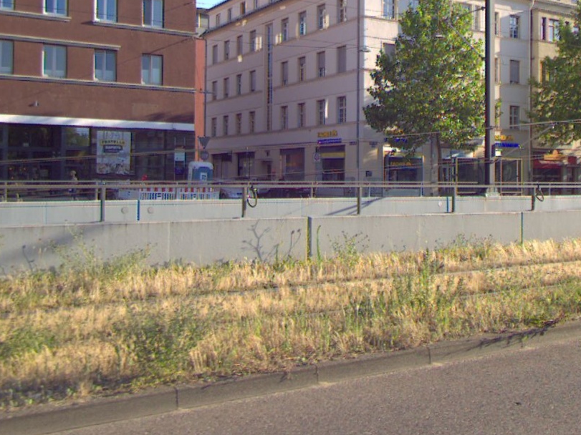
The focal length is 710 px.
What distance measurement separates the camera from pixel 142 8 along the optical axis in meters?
38.9

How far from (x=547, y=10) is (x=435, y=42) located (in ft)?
58.0

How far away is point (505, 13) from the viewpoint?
173 feet

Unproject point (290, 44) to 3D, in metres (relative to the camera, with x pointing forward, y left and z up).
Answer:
(54.17, -0.01, 12.98)

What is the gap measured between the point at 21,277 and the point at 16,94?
99.8 ft

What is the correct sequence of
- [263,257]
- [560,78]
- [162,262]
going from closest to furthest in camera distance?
1. [162,262]
2. [263,257]
3. [560,78]

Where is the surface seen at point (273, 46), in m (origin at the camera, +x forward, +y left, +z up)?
(56.62, 1.37, 13.42)

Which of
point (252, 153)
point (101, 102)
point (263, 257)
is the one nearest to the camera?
point (263, 257)

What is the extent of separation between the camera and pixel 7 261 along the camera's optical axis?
333 inches

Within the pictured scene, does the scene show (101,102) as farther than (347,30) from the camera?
No

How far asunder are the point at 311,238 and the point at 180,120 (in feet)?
101

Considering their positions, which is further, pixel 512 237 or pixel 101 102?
pixel 101 102

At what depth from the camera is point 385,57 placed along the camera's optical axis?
42487 millimetres

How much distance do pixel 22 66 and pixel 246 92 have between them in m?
27.3

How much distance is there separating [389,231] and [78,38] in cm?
3023

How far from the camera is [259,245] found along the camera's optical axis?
10.1 metres

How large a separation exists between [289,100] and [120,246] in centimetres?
4663

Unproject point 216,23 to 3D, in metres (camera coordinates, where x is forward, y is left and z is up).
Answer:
(65.89, 6.96, 17.68)

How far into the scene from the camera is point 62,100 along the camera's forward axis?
3689 cm

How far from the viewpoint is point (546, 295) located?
7.25 metres

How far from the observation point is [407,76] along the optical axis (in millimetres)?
40898

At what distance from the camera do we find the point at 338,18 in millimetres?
48176

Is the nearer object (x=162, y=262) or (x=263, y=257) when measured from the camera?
(x=162, y=262)
